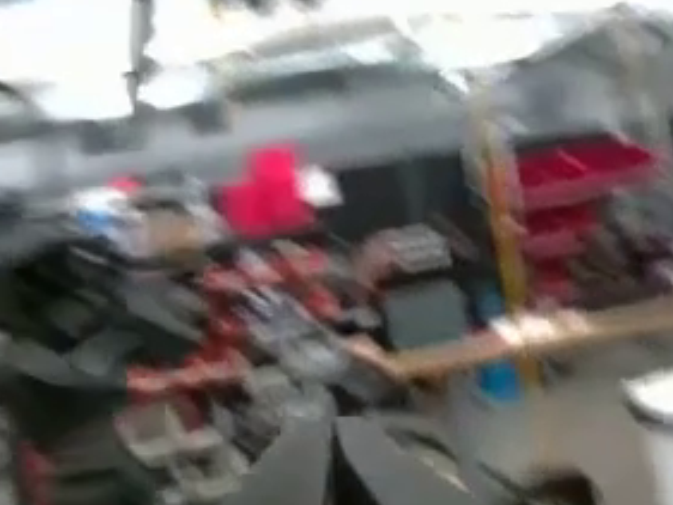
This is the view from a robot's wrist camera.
closer: the surface at (405, 314) or the surface at (667, 149) ... the surface at (405, 314)
the surface at (39, 369) camera depth ... 42 cm
depth of the surface at (583, 84) ... 457 cm
the surface at (362, 199) z distance from camera ... 434 cm
